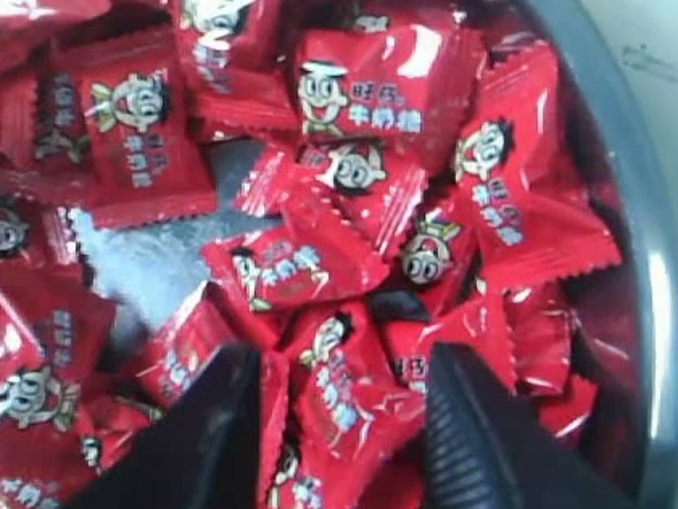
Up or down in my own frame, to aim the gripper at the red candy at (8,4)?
up
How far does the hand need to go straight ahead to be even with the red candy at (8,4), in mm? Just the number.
60
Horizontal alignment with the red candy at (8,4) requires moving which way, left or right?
left
